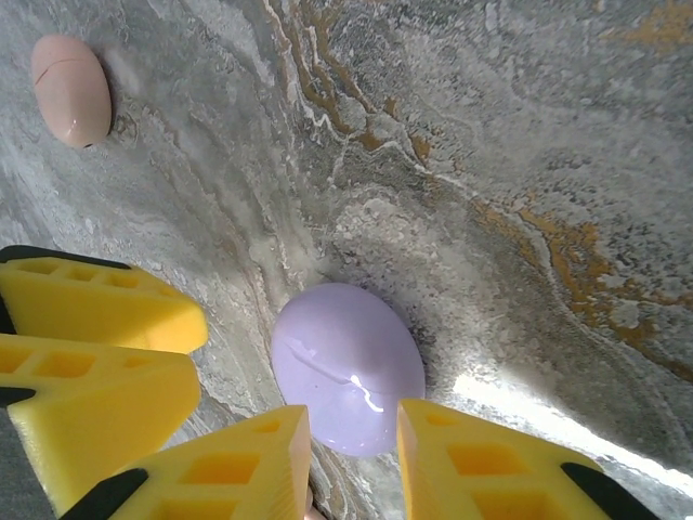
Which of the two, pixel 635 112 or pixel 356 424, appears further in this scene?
pixel 356 424

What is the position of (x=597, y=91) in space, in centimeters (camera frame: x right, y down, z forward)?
(4.5, -3.0, 7.5)

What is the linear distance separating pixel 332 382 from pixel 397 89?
0.243ft

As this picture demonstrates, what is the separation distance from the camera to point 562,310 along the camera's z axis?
88mm

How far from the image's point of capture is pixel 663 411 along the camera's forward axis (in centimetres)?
8.0

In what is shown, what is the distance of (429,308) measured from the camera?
110mm

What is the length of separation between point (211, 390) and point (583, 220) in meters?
0.181

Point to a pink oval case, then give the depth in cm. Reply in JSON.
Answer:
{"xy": [72, 89], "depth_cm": 18.3}

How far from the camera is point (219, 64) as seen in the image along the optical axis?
141 mm

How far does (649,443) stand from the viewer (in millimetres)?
83

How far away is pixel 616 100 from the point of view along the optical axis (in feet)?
0.240

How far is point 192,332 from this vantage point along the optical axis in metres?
0.140

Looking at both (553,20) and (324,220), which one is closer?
(553,20)

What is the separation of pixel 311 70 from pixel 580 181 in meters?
0.075

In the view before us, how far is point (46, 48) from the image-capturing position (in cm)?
18.5

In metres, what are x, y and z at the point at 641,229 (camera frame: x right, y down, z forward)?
(0.053, -0.006, 0.075)

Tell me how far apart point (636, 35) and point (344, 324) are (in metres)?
0.081

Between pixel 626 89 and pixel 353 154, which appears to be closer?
pixel 626 89
